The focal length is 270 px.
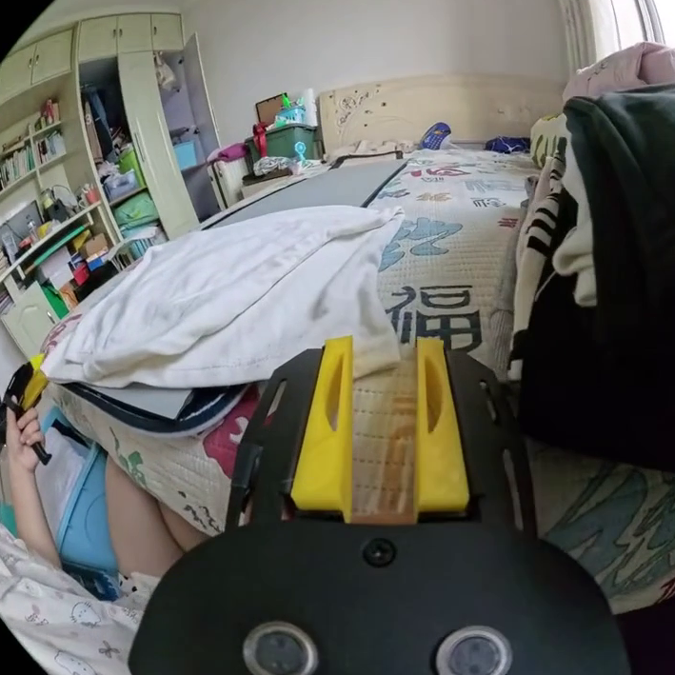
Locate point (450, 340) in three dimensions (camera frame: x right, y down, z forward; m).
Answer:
(0.145, 0.003, 0.326)

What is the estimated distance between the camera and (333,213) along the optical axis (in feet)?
2.548

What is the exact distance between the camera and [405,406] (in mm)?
288

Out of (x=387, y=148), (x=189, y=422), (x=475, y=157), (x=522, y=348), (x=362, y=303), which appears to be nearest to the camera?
(x=522, y=348)

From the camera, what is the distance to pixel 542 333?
0.157 m

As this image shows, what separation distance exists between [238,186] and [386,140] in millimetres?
2420

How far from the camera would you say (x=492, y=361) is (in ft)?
0.882

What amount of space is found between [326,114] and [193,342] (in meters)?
4.638

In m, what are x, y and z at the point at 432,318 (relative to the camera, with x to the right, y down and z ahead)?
(0.136, -0.028, 0.369)

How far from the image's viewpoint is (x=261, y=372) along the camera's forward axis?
347mm

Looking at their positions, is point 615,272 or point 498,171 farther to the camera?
point 498,171

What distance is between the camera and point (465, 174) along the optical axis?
1.120 metres

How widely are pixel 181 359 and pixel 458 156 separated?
2.652 meters

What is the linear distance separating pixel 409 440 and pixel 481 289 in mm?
268

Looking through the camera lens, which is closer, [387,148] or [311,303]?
[311,303]

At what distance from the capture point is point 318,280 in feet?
1.586

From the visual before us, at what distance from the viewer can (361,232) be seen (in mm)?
648

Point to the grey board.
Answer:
(306, 193)

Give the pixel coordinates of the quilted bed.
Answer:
(459, 302)
